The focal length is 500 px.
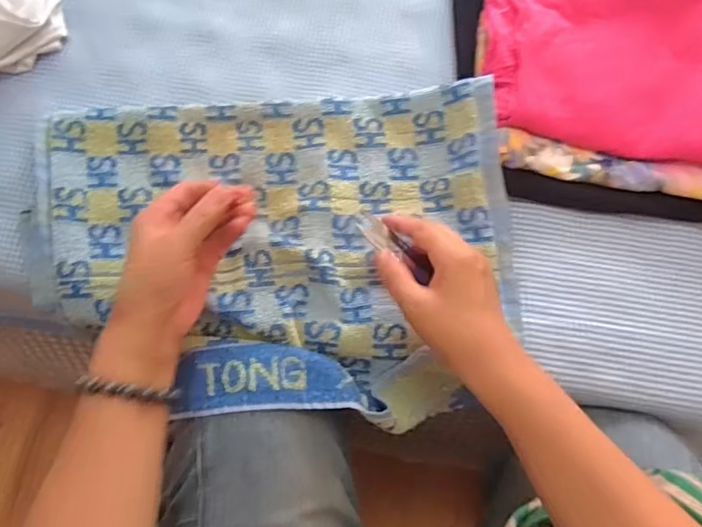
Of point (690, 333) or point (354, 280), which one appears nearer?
point (354, 280)

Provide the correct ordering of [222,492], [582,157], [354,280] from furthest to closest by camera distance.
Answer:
1. [582,157]
2. [354,280]
3. [222,492]

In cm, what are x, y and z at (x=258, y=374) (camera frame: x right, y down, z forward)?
(-7.6, 8.8, 39.3)

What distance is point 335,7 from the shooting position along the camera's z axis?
0.517 meters

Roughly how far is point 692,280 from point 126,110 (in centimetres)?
53.5

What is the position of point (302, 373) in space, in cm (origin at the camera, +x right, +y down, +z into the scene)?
(-4.1, 8.7, 39.7)

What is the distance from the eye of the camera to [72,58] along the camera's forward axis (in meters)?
0.453

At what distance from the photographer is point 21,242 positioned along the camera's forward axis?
39.5 cm

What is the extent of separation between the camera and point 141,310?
12.78 inches

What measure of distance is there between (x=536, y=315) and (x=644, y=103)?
0.223 m

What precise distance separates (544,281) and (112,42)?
0.471 meters

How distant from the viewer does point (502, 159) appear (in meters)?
0.459

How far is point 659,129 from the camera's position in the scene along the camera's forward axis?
48.7 centimetres

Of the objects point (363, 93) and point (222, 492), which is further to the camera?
point (363, 93)

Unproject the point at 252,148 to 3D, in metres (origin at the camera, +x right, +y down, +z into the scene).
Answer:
(-0.093, -0.106, 0.448)

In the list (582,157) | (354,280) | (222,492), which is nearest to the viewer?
(222,492)

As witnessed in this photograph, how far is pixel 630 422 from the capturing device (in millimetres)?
457

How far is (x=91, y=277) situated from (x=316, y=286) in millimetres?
188

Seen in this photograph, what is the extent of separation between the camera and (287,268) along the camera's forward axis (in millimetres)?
419

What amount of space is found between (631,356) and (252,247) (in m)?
0.344

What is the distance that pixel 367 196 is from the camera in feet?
1.493

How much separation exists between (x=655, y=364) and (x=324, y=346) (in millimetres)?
292

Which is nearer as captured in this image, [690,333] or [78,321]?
[78,321]
